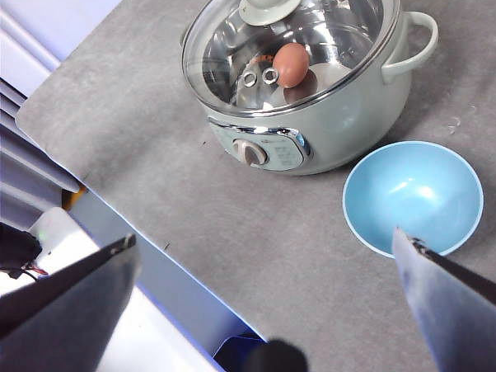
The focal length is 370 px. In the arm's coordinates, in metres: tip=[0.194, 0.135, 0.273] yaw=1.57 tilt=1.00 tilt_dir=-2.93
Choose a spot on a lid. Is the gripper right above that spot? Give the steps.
Lid: at (275, 42)
Spot straight below the gripper: (355, 355)
Gap right in the image ≈ -0.049 m
Gap up in the image ≈ 0.353 m
Image right, in the arm's axes = (cos(yaw), sin(yaw)) = (cos(1.57), sin(1.57)) = (0.001, 1.000)
Image up, in the arm's axes = (-sin(yaw), cos(yaw)) = (-1.000, 0.001)
Move = gap right × image right + gap up × image up = -0.049 × (0.001, 1.000) + 0.353 × (-1.000, 0.001) = (-0.353, -0.049) m
New position = tip + move = (0.194, 0.135) + (-0.353, -0.049) = (-0.159, 0.086) m
Distance to move = √((-0.353)² + (-0.049)²) = 0.356 m
Lined up (within 0.02 m)? 0.356 ≥ 0.02, so no
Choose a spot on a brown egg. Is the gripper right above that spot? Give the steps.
Brown egg: at (292, 58)
Spot straight below the gripper: (355, 355)
Gap right in the image ≈ -0.026 m
Gap up in the image ≈ 0.301 m
Image right, in the arm's axes = (cos(yaw), sin(yaw)) = (cos(1.57), sin(1.57)) = (0.001, 1.000)
Image up, in the arm's axes = (-sin(yaw), cos(yaw)) = (-1.000, 0.001)
Move = gap right × image right + gap up × image up = -0.026 × (0.001, 1.000) + 0.301 × (-1.000, 0.001) = (-0.301, -0.026) m
New position = tip + move = (0.194, 0.135) + (-0.301, -0.026) = (-0.107, 0.109) m
Distance to move = √((-0.301)² + (-0.026)²) = 0.302 m
Lined up (within 0.02 m)? 0.302 ≥ 0.02, so no
